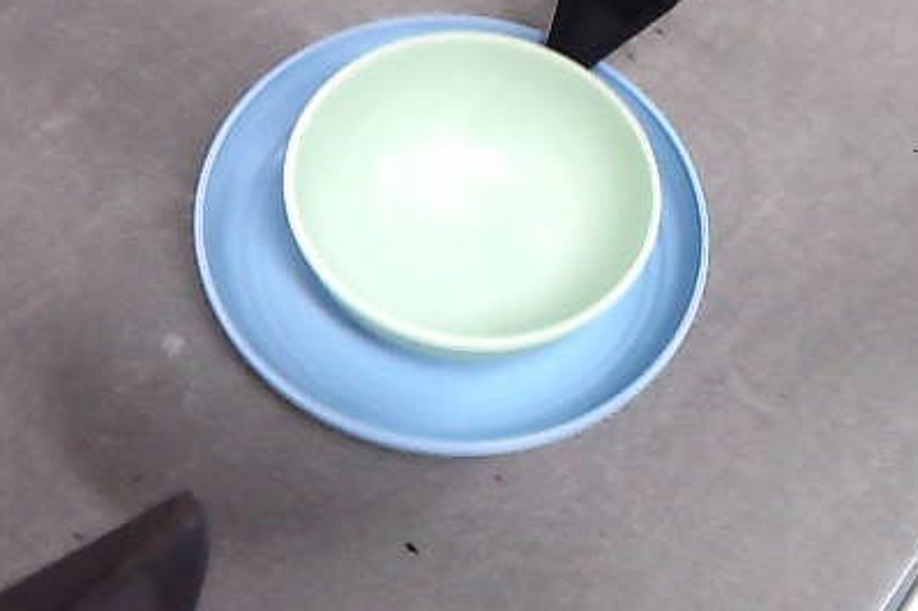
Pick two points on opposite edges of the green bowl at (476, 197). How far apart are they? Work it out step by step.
True size: about 15.3 cm
Opposite edges: (284, 192), (660, 192)
Size in pixels = 660 - 284 = 376 px
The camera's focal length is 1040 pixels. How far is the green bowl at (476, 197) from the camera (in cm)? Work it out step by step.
Depth = focal length * true size / size in pixels = 1040 * 15.3 / 376 = 42.3 cm
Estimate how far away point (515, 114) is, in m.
0.469
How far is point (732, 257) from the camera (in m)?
0.485
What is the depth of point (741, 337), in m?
0.464
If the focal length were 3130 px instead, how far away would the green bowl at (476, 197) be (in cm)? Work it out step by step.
Depth = focal length * true size / size in pixels = 3130 * 15.3 / 376 = 127.4 cm
